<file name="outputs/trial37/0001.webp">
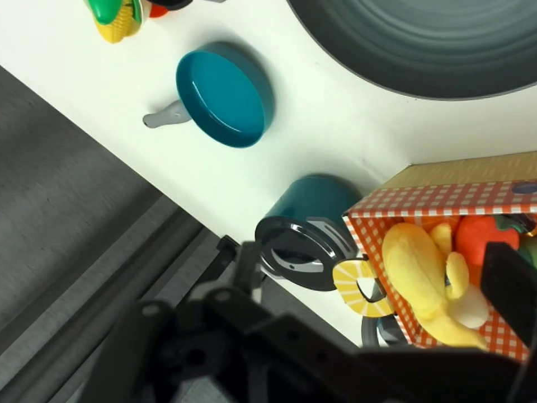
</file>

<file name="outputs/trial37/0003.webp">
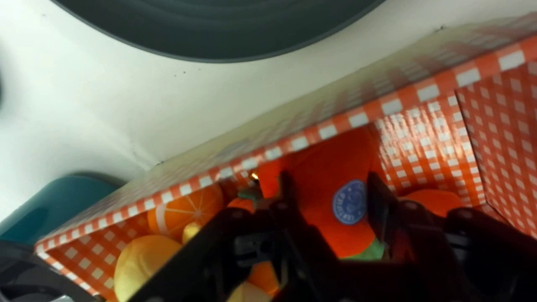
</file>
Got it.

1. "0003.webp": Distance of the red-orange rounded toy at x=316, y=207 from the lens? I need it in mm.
149
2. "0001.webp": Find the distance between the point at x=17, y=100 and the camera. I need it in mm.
1118
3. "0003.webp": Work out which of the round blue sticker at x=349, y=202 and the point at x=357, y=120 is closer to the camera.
point at x=357, y=120
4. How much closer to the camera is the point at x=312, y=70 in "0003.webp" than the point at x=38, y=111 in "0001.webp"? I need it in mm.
933
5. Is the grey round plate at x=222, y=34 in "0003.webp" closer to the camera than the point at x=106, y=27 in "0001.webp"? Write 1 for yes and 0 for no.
1
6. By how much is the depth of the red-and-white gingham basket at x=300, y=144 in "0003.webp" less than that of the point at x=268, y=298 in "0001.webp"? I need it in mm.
1002
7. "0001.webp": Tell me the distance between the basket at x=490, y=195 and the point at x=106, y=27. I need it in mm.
371
